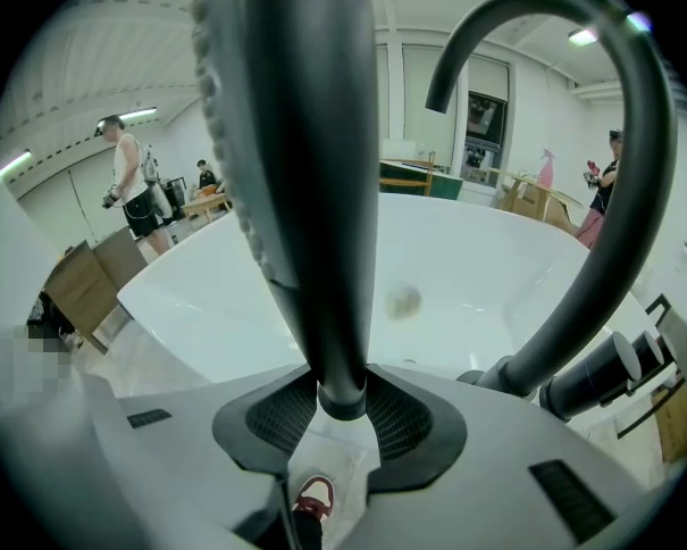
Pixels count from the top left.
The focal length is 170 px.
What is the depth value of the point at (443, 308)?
About 698 mm.
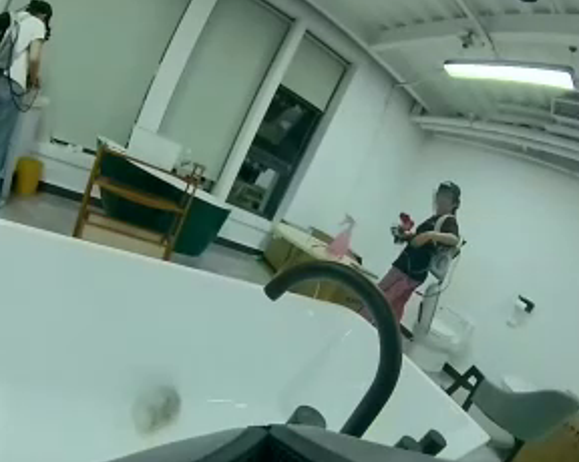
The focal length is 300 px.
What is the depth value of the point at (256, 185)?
About 3575 mm.
